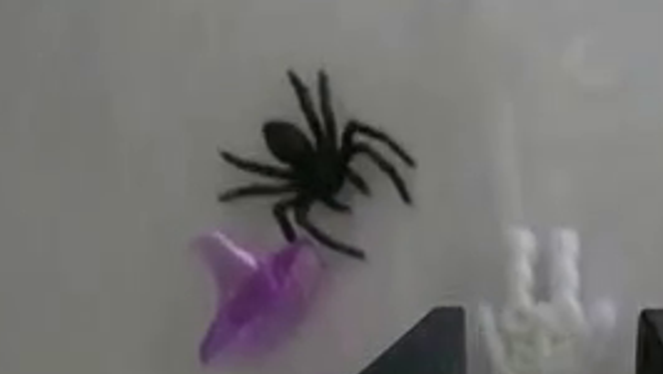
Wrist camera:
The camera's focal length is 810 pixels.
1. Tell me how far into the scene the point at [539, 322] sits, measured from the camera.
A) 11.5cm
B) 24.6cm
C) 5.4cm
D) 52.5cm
A)
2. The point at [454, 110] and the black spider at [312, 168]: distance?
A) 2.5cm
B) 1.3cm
A)
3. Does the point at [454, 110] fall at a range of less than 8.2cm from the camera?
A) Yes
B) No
B)
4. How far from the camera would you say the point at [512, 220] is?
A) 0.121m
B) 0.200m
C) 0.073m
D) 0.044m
A)
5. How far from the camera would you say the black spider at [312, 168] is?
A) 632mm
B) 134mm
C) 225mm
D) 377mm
B)
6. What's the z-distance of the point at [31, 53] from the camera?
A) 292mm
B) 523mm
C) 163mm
C)
